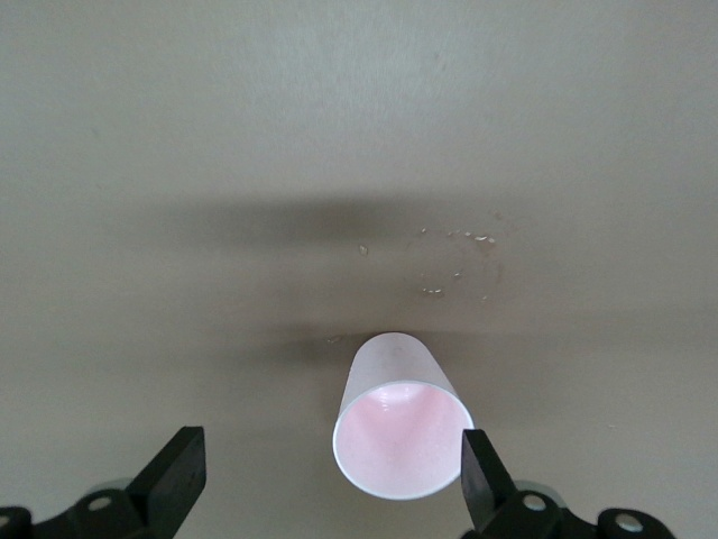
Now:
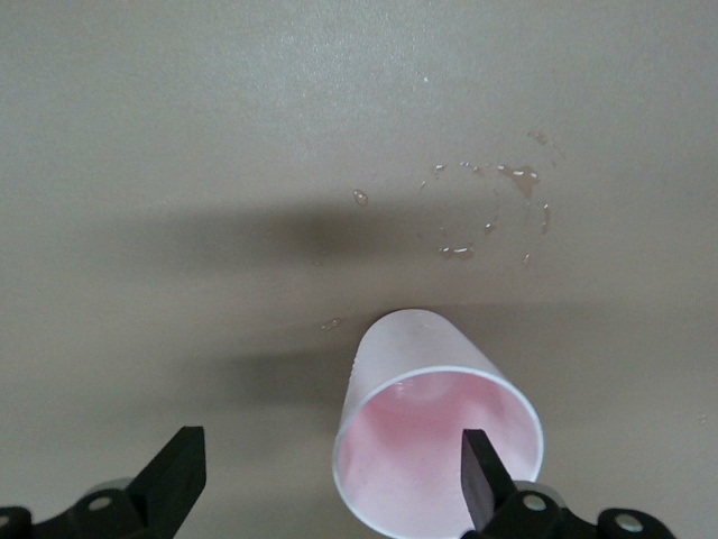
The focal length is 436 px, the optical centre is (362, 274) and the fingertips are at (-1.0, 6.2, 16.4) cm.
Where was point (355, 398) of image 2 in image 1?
[350, 396]
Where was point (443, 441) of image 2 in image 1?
[411, 431]
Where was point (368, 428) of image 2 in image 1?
[358, 417]
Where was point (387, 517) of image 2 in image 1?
[368, 480]
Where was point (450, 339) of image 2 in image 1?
[422, 361]
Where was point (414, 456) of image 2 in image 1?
[389, 440]
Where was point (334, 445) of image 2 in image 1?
[334, 428]
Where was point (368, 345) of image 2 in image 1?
[361, 358]
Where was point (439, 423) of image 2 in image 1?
[408, 418]
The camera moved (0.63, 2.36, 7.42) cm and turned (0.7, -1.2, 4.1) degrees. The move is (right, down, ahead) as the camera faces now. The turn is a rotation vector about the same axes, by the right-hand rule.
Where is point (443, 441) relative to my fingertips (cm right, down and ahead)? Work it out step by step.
Match in image 1: (411, 431)
Lens distortion: small
With the camera's turn undone = (411, 431) rotated by (-0.7, 1.2, -4.1) degrees = (432, 433)
Shift in x = 432 - 443 = -11 px
Pixels from centre = 432 - 362 = 70 px
Depth = (focal length * move right - pixels from centre * move ahead) / shift = (436 * 0.63 - 70 * 7.42) / (-11) = (274.68 - 519.4) / (-11) = -244.72 / (-11) = 22.2 cm
Right of the camera = (x - centre x) * depth / focal length = (443 - 362) * 22.2 / 436 = 4.1 cm
Down from the camera = (y - centre y) * depth / focal length = (441 - 274) * 22.2 / 436 = 8.5 cm
Offset = (right, down, depth) - fingertips = (4.1, 8.5, 22.2) - (-1.0, 6.2, 16.4) = (5.1, 2.3, 5.8) cm
Between the fingers? no
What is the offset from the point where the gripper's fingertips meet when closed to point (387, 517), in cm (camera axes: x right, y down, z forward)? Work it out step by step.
Match in image 1: (368, 480)
Lens distortion: small
With the camera's turn undone = (368, 480) rotated by (-0.7, 1.2, -4.1) degrees = (392, 485)
Shift in y = 485 - 517 = -32 px
Pixels from centre = 485 - 274 = 211 px
Depth = (focal length * move down - pixels from centre * move ahead) / shift = (436 * 2.36 - 211 * 7.42) / (-32) = (1028.96 - 1565.62) / (-32) = -536.66 / (-32) = 16.8 cm
Right of the camera = (x - centre x) * depth / focal length = (387 - 362) * 16.8 / 436 = 1.0 cm
Down from the camera = (y - centre y) * depth / focal length = (517 - 274) * 16.8 / 436 = 9.4 cm
Offset = (right, down, depth) - fingertips = (1.0, 9.4, 16.8) - (-1.0, 6.2, 16.4) = (2.0, 3.2, 0.4) cm
Between the fingers? no
